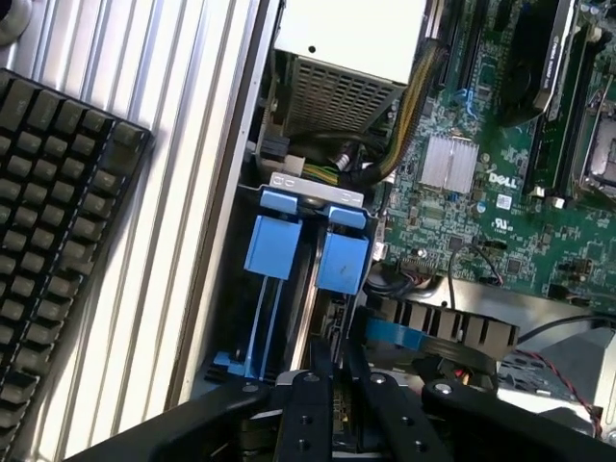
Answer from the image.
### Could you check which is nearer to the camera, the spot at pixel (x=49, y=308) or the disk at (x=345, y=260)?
disk at (x=345, y=260)

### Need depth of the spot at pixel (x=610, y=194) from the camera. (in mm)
333

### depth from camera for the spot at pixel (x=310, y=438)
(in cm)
8.0

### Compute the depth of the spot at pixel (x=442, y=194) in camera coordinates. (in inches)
12.8

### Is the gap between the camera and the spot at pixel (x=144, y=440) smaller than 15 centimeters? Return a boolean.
True

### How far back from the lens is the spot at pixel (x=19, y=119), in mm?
281

